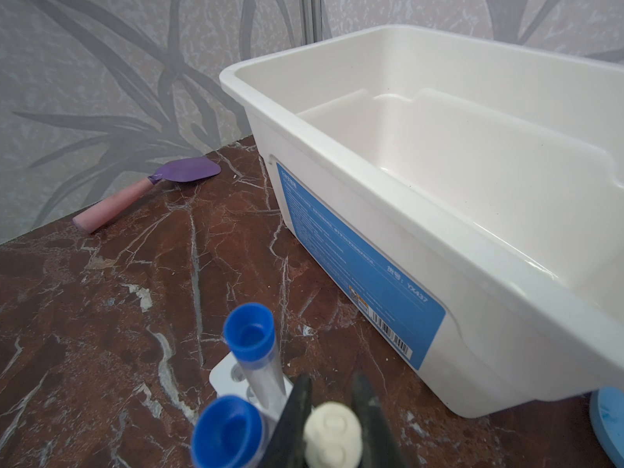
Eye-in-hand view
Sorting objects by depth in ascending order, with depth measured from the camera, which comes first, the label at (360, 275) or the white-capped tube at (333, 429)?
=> The white-capped tube
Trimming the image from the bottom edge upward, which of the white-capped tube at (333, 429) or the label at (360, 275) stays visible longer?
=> The label
